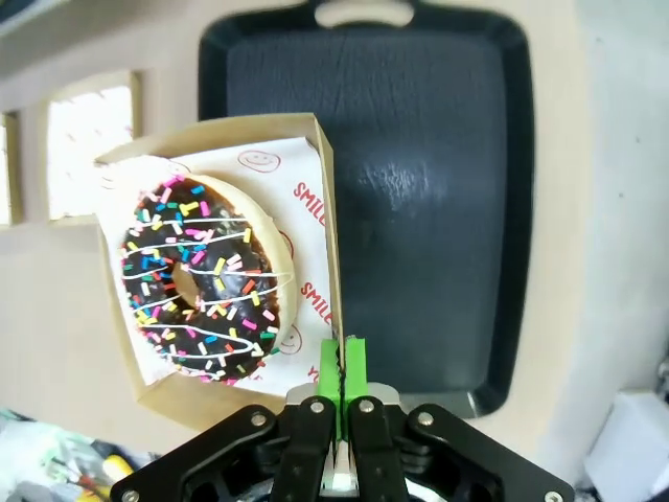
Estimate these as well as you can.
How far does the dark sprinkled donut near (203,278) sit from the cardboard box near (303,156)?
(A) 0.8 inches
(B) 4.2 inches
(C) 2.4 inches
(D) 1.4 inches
C

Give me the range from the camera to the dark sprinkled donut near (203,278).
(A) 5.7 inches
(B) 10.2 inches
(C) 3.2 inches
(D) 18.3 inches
A

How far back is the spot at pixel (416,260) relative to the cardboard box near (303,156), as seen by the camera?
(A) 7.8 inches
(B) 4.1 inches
A

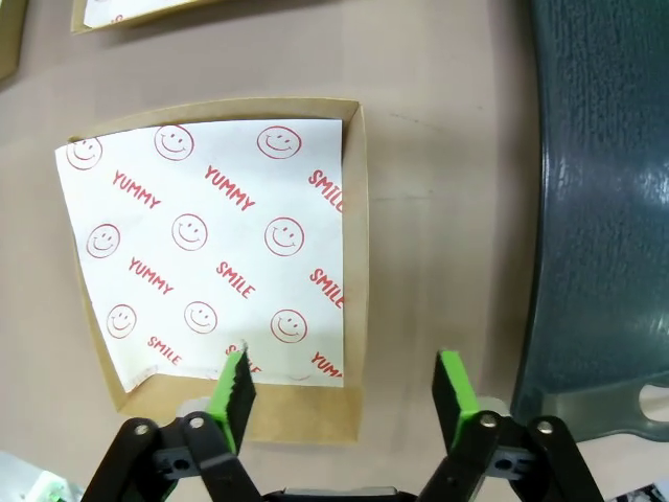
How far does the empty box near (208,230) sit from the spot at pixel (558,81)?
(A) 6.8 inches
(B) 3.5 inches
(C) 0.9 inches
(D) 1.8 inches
A

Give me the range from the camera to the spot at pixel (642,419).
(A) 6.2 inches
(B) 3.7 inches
A

